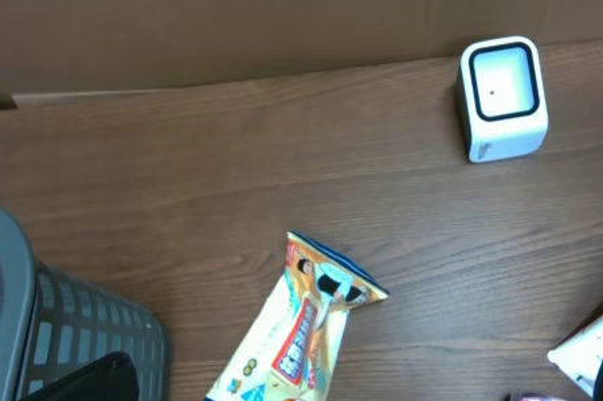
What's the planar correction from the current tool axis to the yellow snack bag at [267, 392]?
It's 9.5 cm to the left and 29.1 cm down in the gripper's frame.
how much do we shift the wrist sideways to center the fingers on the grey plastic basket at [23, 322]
From here, 19.2 cm to the left.
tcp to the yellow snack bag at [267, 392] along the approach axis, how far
Around 26.4 cm forward.
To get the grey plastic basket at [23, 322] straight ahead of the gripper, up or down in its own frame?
Shift down.
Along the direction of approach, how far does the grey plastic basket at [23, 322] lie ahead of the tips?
12.7 cm forward.
